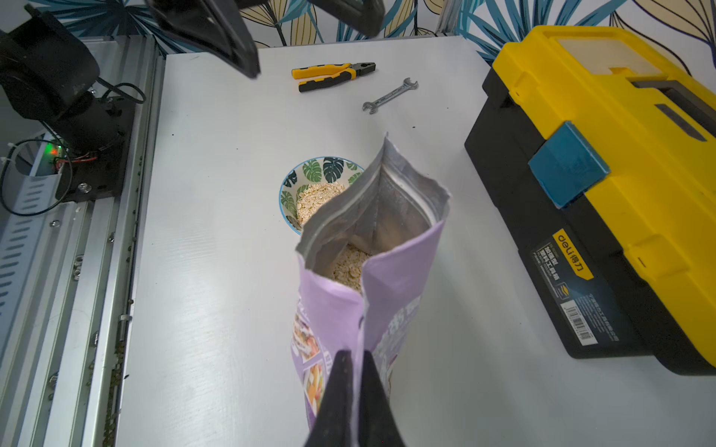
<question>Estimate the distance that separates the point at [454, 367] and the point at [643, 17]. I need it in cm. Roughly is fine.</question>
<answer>Somewhere around 53 centimeters.</answer>
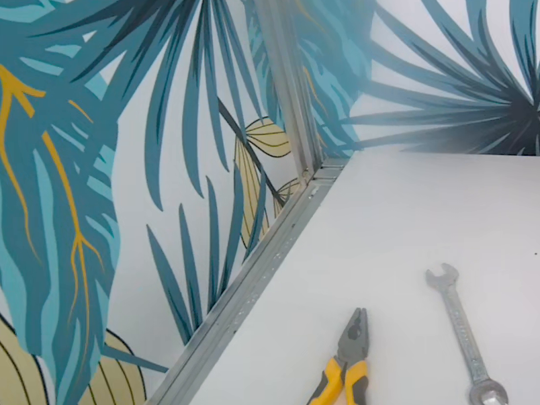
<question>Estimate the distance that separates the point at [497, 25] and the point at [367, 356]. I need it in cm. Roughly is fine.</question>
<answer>Somewhere around 37 centimeters.</answer>
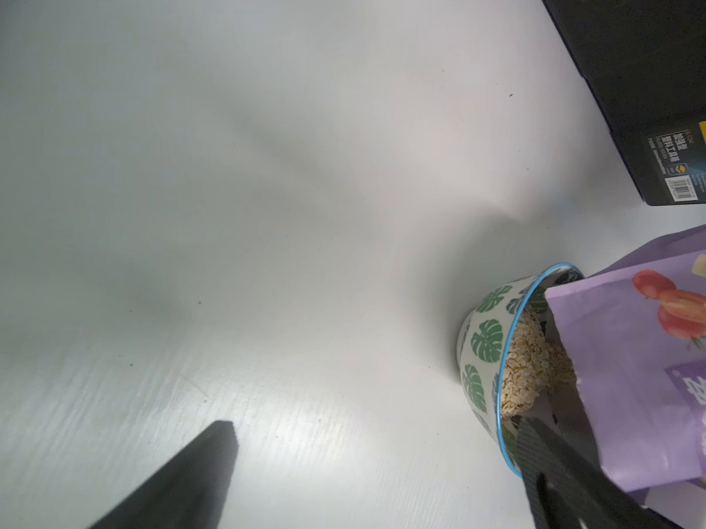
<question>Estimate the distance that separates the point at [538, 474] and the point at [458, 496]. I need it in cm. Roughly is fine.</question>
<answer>Somewhere around 18 centimeters.</answer>
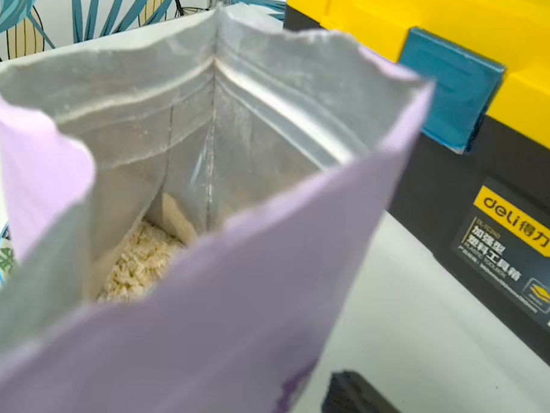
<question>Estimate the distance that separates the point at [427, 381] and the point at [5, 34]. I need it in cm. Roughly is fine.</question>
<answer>Somewhere around 70 centimeters.</answer>
